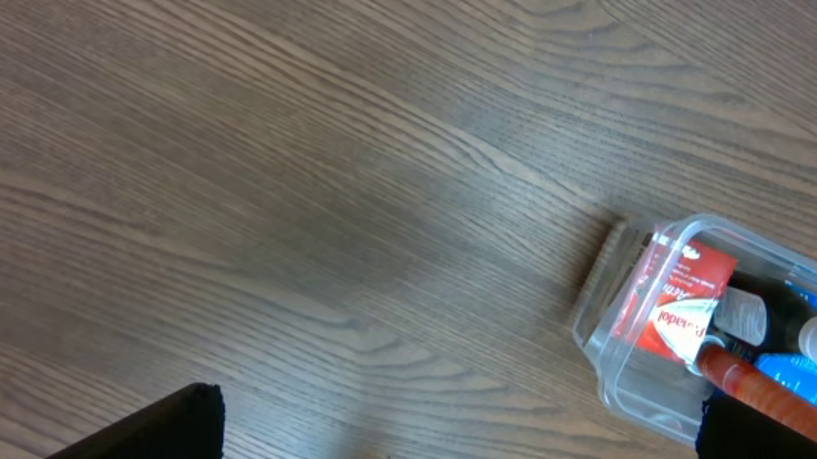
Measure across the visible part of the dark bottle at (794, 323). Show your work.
Actual size ≈ 3.8 cm
Edge pixels: (778, 353), (807, 302)
Apparent size = √((807 - 778)² + (353 - 302)²) = 59 px
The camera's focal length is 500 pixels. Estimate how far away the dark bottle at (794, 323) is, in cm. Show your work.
Distance from the camera = focal length · actual size / apparent size = 500 · 3.8 / 59 = 32.2 cm
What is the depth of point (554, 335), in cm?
39.4
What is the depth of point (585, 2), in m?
0.358
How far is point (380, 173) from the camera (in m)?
0.362
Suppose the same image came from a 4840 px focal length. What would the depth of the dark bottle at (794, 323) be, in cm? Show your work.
Distance from the camera = focal length · actual size / apparent size = 4840 · 3.8 / 59 = 311.7 cm
